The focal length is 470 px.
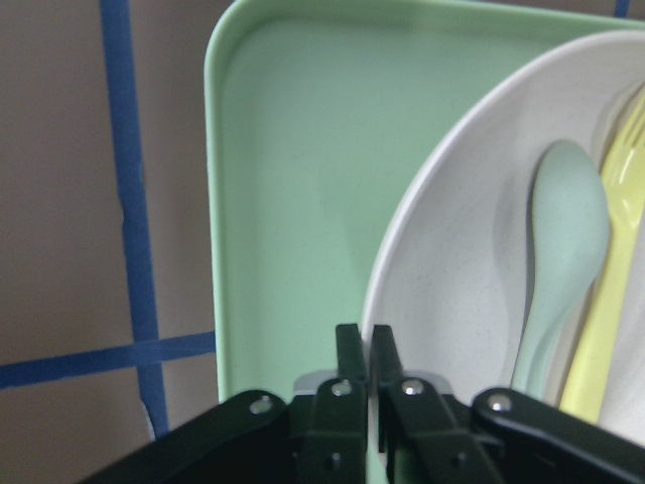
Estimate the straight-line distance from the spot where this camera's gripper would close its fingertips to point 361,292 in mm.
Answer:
49

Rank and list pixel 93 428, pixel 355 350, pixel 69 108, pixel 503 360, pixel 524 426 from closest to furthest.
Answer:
pixel 524 426 → pixel 355 350 → pixel 69 108 → pixel 93 428 → pixel 503 360

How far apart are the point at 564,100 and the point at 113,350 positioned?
0.633 feet

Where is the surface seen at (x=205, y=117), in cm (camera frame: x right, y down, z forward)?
(-4.5, -4.4, 17.0)

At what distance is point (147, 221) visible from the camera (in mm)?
172

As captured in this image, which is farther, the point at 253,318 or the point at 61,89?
the point at 253,318

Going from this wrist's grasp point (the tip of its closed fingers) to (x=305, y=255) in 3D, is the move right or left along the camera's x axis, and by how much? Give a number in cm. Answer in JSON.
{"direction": "left", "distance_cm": 2.2}

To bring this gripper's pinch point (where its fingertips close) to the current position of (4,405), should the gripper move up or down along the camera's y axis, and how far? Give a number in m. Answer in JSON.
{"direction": "down", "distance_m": 0.021}

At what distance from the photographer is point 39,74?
0.504 ft

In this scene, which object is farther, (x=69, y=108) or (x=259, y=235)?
(x=259, y=235)

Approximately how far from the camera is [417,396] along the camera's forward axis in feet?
0.355

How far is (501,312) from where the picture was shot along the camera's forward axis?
19.8 centimetres

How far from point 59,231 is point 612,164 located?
0.218 metres

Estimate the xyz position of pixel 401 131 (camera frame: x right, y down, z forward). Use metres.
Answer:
(0.029, -0.045, 0.195)

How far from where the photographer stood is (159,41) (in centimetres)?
16.1

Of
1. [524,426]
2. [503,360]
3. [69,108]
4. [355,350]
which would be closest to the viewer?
[524,426]

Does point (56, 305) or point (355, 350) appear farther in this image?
point (56, 305)

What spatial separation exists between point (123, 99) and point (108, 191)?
32mm

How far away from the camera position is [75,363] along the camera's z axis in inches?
6.90

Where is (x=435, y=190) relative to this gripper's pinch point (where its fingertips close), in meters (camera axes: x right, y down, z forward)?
(0.025, -0.056, 0.005)

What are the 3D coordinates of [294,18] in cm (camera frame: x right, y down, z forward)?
(-1.3, -8.0, 17.0)

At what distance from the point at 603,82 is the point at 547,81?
30 millimetres

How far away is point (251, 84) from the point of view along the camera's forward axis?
172 mm

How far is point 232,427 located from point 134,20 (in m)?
0.136

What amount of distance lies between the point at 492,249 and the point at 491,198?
0.85 inches

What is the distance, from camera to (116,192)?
167 millimetres

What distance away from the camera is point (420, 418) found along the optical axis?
0.099 m
